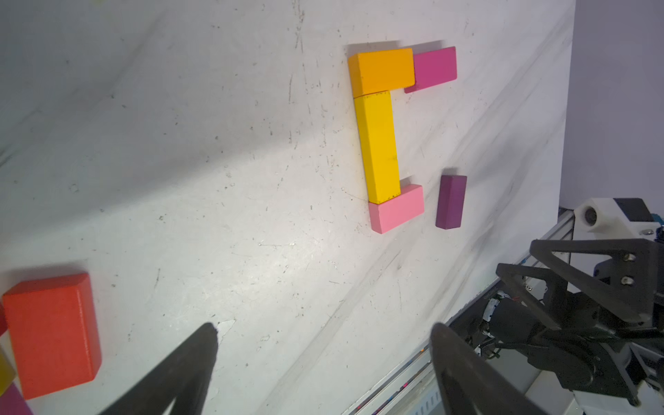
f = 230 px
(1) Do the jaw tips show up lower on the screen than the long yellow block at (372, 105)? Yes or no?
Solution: yes
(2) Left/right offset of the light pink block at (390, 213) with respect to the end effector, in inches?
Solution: right 2.5 inches
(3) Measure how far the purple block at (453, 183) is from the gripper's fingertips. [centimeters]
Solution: 23.6 centimeters
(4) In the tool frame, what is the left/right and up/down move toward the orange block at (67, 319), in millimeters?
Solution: left 144 millimeters; down 24 millimeters
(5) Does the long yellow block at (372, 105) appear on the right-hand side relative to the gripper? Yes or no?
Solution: yes
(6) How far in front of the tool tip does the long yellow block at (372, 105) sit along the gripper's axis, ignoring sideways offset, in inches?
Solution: 5.9 inches
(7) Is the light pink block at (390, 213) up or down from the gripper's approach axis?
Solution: down
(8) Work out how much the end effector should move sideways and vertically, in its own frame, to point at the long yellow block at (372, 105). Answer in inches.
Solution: right 1.5 inches; up 2.7 inches
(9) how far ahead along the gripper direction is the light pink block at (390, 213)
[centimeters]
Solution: 13.7 centimeters
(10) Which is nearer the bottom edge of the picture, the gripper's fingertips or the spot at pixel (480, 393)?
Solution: the spot at pixel (480, 393)
